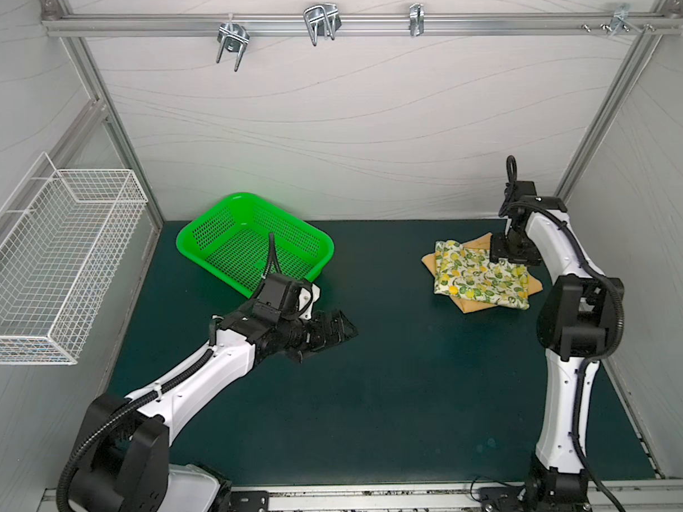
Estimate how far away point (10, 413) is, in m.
0.70
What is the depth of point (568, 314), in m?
0.62
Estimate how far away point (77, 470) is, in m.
0.43
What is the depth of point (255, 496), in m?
0.77
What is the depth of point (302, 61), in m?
0.91
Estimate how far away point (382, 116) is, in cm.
100.8
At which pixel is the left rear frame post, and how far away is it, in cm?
(84, 64), 87.5 cm
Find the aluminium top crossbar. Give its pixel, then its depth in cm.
(597, 21), 81.8 cm
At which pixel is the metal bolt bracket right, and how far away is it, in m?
(622, 18), 0.785 m
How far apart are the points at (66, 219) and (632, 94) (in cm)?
125.0
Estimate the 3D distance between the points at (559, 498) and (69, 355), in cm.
78.7
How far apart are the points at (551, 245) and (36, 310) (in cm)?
86.0
